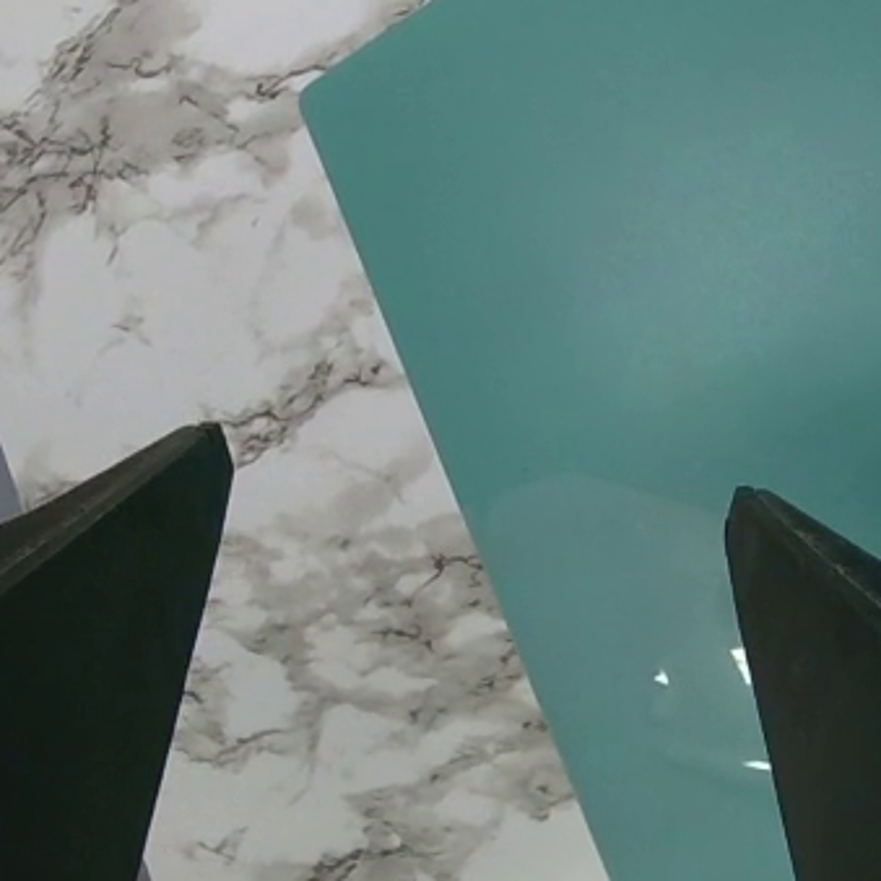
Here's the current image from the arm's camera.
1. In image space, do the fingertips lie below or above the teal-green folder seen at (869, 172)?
below
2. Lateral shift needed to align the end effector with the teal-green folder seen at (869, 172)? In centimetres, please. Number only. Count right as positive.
10.2
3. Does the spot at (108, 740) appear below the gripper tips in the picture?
yes
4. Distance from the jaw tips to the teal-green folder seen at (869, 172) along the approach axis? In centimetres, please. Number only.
13.1
